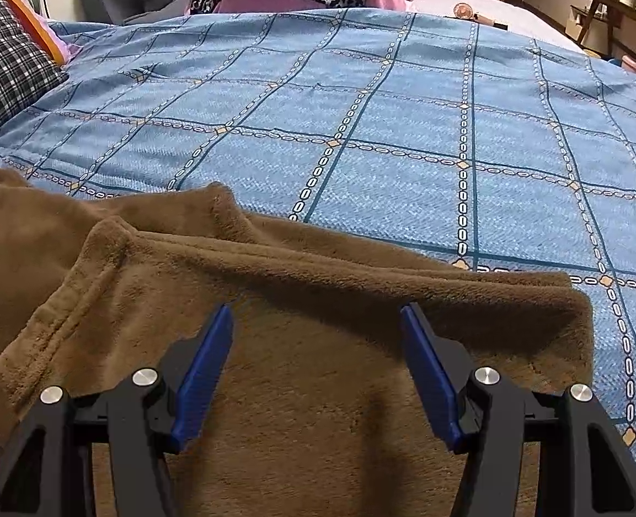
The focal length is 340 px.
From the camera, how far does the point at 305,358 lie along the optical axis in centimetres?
14.4

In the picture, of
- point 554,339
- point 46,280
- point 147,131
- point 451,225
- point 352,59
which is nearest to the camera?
point 554,339

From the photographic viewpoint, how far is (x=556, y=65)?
44.0 cm

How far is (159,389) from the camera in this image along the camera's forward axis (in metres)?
0.072

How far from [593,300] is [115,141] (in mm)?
533

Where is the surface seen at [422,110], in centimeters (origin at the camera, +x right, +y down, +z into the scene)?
(12.9, -17.7, 37.1)

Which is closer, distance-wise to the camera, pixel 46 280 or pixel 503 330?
pixel 503 330

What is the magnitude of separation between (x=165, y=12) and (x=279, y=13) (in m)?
0.910

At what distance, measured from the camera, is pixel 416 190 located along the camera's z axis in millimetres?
286

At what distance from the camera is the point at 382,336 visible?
145 millimetres

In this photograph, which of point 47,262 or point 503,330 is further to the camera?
point 47,262

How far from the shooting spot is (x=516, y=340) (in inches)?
5.60

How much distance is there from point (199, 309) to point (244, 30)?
629 millimetres

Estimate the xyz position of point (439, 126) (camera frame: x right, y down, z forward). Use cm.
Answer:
(14.1, -14.9, 35.1)

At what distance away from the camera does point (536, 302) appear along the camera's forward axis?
0.139 meters

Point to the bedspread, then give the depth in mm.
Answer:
[427, 128], 348 mm

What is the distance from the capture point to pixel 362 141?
33.4cm

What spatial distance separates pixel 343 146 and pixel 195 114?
0.673 feet
